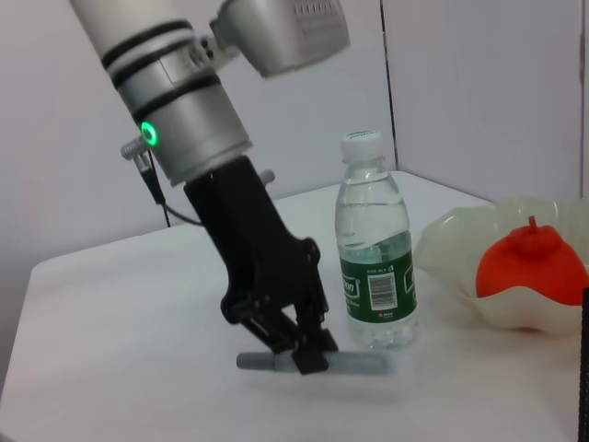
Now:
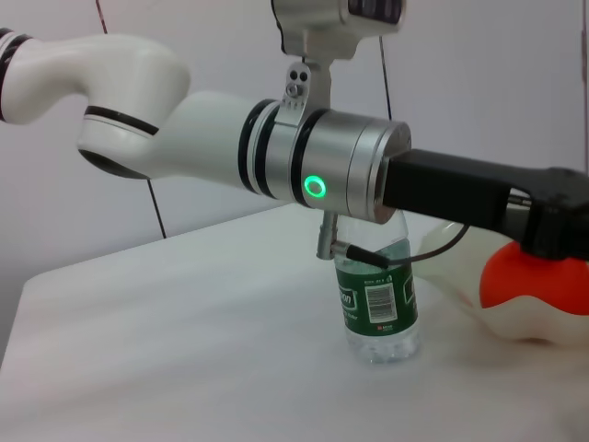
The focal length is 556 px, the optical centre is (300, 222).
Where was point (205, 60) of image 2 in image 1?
hidden
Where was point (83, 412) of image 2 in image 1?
[95, 390]
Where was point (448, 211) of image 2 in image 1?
moved
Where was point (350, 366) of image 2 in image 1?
[351, 351]
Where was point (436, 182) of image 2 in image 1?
moved
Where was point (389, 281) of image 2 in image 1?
[391, 270]
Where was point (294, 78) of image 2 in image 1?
moved
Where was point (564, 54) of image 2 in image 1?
[563, 55]
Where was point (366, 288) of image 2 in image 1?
[369, 277]
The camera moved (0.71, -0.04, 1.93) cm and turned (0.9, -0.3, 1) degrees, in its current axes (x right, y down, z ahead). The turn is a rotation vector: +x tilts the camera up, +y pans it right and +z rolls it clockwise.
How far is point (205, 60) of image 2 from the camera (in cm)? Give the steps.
Same point in image 1: hidden, so can't triangulate
Depth ≈ 79.5 cm
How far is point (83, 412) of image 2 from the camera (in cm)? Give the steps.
Same point in image 1: (95, 390)
Lens distortion: small
With the camera's turn undone = (95, 390) rotated by (-0.9, 0.3, -1) degrees = (100, 403)
Parallax in x = 100 − 83 = 17 px
Pixels from centre = 100 − 300 = -200 px
Depth = (focal length × move right − pixels from centre × move ahead) ÷ parallax = (556 × 0.71 − (-200) × 1.93) ÷ 17 = (394.76 − (-386)) ÷ 17 = 780.76 ÷ 17 = 45.9 cm
